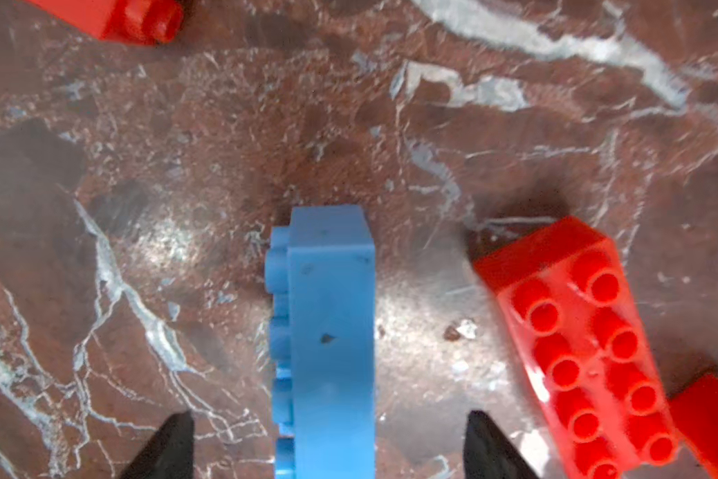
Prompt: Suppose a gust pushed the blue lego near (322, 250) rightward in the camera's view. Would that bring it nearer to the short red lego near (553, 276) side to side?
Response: yes

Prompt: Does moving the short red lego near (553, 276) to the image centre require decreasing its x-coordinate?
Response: yes

